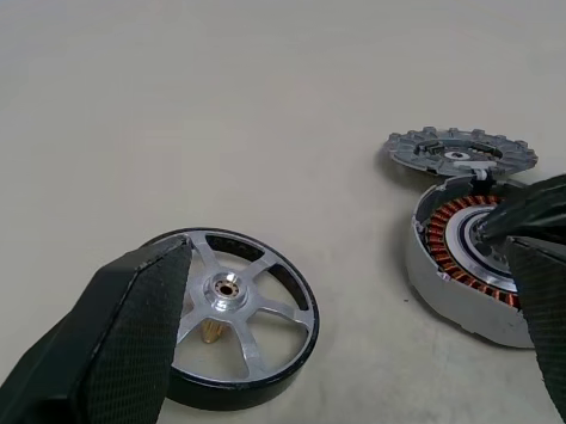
**Question:** Is it more than 0.5 m from the camera to point (220, 240)?
**Answer:** no

**Question:** For the log: distance between point (319, 405) and point (340, 370)?
**Answer:** 0.018 m

**Question:** From the camera's point of view, which is nearer: point (319, 405) or point (432, 234)?
**Answer:** point (319, 405)

